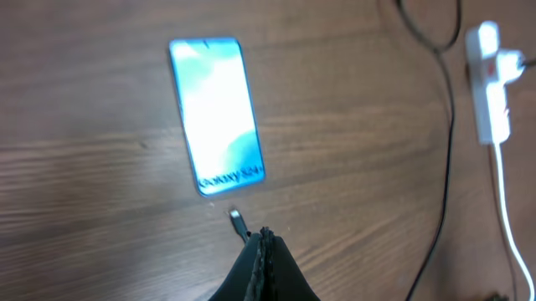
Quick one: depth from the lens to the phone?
278 millimetres

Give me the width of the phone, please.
75 millimetres

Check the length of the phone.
157 millimetres

